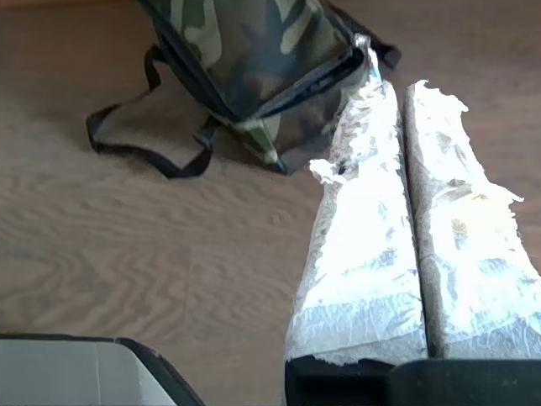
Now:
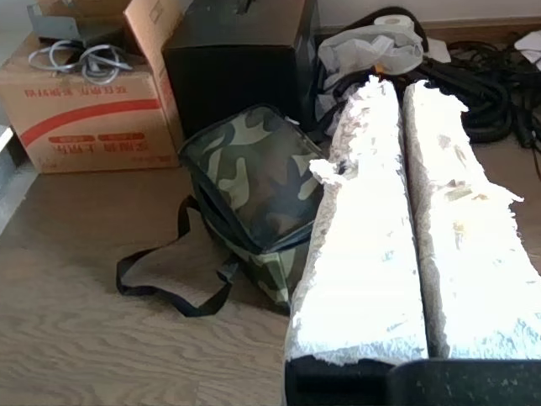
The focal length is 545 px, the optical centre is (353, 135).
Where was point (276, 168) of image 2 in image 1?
[253, 12]
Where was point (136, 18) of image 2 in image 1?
out of view
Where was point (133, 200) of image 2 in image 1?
[95, 40]
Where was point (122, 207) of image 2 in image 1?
[84, 49]
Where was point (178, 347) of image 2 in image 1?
[165, 209]
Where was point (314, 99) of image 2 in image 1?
out of view
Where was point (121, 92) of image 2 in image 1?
out of view
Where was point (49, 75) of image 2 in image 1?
out of view
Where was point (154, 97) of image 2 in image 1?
out of view
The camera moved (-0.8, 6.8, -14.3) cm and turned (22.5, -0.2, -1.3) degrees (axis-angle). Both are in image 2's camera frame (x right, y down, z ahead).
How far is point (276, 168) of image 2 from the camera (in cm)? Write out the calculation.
Match in image 1: (253, 12)
Lens distortion: small
Without the rotation = (253, 12) rotated by (-22.5, 0.2, 1.3) degrees = (256, 227)
Shift in y = 227 - 168 = 59 px
Pixels from centre = 227 - 135 = 92 px
Depth = (focal length * move down - pixels from centre * move ahead) / shift = (545 * 6.8 - 92 * (-14.3)) / 59 = (3706 - (-1315.6)) / 59 = 5021.6 / 59 = 85.1 cm
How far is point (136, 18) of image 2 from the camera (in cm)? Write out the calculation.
Match in image 1: out of view, so can't triangulate
Estimated depth ≈ 96.2 cm
